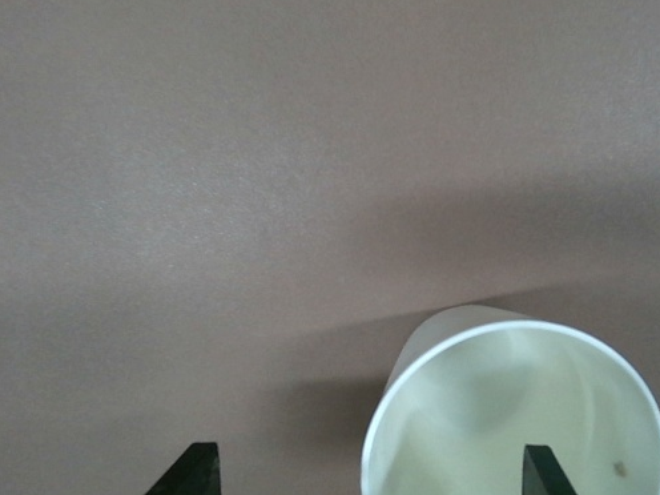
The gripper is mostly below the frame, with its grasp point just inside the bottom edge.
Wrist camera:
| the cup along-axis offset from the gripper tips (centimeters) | 5 |
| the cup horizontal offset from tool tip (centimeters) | 4 to the right |
